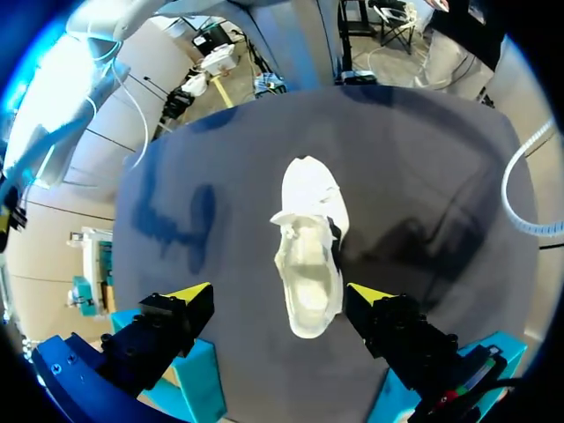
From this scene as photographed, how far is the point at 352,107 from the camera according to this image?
34.8 centimetres

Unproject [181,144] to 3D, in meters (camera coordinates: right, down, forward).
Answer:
(-0.318, -0.231, 0.507)

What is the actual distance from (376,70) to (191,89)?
1.995 m

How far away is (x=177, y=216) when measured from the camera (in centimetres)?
45.6

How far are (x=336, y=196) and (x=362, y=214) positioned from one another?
0.239 feet

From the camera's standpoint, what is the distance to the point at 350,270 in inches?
11.96

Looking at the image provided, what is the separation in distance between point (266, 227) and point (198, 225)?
0.595 feet

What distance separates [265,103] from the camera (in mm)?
424

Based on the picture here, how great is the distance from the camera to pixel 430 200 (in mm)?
270

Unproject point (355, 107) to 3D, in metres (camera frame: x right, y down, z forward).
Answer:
(0.172, -0.248, 0.347)

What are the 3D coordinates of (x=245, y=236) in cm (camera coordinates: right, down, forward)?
(-7.2, 4.3, 37.9)

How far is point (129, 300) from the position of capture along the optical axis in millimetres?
505

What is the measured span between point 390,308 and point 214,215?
15.98 inches

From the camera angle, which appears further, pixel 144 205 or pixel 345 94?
pixel 144 205

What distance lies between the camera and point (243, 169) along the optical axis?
408 mm

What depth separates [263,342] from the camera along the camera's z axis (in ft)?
1.077

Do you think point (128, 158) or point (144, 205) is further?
point (128, 158)

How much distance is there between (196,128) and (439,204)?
26.09 inches

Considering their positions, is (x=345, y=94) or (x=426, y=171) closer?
(x=426, y=171)

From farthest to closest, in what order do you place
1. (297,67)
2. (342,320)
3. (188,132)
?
(297,67), (188,132), (342,320)

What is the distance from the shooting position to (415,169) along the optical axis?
0.288 m

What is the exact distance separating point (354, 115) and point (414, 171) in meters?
0.177

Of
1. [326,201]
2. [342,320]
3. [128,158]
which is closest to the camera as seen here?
[326,201]
